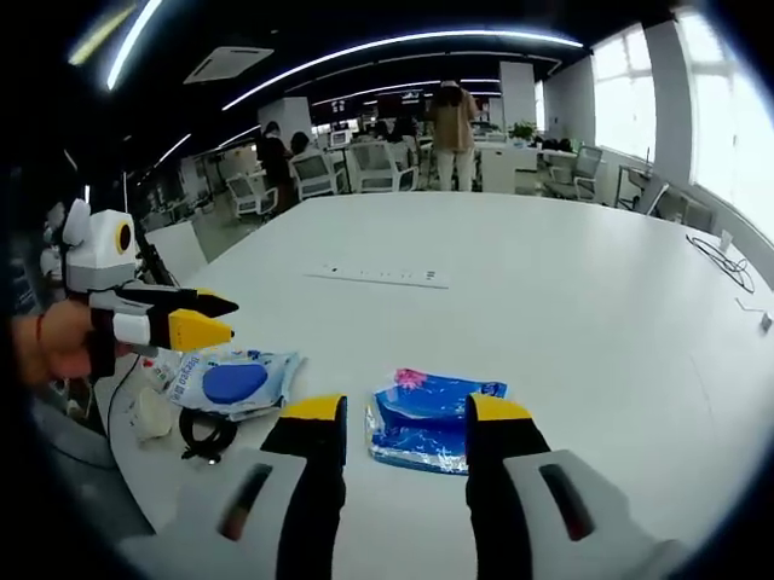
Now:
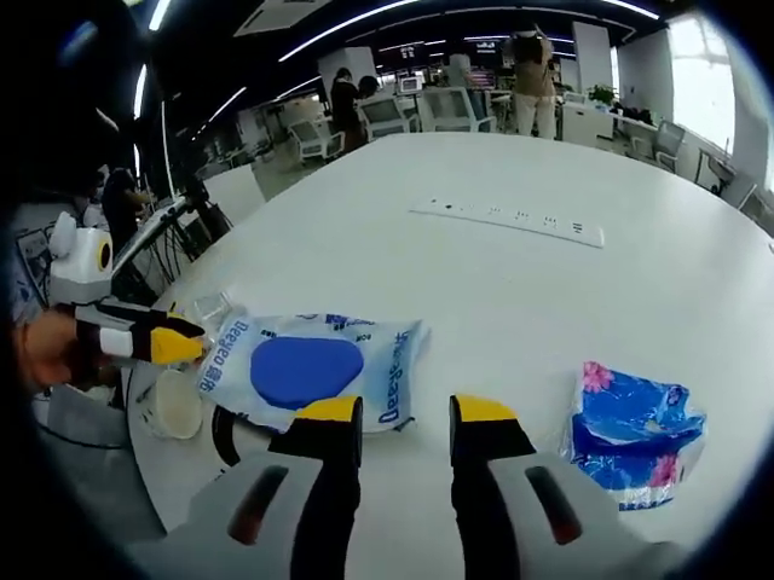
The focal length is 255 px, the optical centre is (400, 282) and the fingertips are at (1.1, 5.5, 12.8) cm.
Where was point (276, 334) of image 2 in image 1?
[217, 364]
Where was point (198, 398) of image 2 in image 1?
[170, 406]
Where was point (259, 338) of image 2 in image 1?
[207, 367]
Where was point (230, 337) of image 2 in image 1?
[188, 367]
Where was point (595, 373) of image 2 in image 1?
[409, 376]
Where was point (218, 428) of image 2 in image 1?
[183, 426]
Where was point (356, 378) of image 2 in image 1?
[262, 386]
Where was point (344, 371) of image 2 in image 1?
[256, 382]
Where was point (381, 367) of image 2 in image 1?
[276, 379]
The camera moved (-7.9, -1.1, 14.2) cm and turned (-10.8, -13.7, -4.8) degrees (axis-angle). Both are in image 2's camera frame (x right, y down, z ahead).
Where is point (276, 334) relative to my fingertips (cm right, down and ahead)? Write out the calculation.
In image 1: (217, 364)
Lens distortion: too large to triangulate
Depth by eye ≈ 23.5 cm
Right of the camera ≈ -12.7 cm
Down from the camera ≈ 5.3 cm
Offset = (right, down, depth) − fingertips = (-12.7, 5.3, 23.5) − (1.1, 5.5, 12.8) = (-13.8, -0.2, 10.7) cm
Between the fingers? no
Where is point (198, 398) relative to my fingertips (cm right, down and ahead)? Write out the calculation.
In image 1: (170, 406)
Lens distortion: too large to triangulate
Depth by eye ≈ 20.0 cm
Right of the camera ≈ -23.1 cm
Down from the camera ≈ 13.3 cm
Offset = (right, down, depth) − fingertips = (-23.1, 13.3, 20.0) − (1.1, 5.5, 12.8) = (-24.2, 7.8, 7.2) cm
Between the fingers? no
